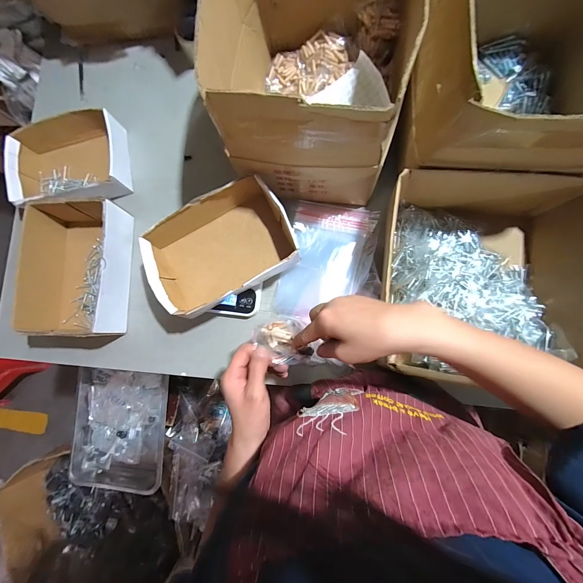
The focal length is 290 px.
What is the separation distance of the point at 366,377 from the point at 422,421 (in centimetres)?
12.0

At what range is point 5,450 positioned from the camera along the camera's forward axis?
1.438 m

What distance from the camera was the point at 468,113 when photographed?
33.8 cm

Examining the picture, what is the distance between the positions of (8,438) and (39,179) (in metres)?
1.626

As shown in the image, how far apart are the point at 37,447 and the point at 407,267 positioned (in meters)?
1.974

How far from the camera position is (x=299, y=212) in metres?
0.573

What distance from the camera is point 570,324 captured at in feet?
1.389

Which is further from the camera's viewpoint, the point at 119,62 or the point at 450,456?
the point at 119,62

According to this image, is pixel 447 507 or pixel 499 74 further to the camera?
pixel 499 74

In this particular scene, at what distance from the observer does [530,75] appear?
1.786ft

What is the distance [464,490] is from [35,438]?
2.029 metres

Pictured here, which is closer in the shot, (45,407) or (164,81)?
(164,81)

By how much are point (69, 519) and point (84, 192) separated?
1190 millimetres

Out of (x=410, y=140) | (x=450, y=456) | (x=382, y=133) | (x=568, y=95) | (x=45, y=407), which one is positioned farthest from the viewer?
(x=45, y=407)

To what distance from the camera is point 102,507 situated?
1044mm

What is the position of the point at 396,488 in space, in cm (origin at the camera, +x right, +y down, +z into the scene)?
(7.9, 15.1, 21.4)

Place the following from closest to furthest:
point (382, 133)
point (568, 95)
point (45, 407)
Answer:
point (382, 133), point (568, 95), point (45, 407)

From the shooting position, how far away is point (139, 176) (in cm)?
63.1

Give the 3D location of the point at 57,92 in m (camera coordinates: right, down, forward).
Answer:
(-0.553, -0.467, 0.680)

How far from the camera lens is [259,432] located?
1.135 feet

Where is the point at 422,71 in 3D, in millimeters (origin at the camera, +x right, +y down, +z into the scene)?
(189, -318, 433)

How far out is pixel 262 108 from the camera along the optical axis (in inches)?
14.35

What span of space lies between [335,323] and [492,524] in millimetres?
189
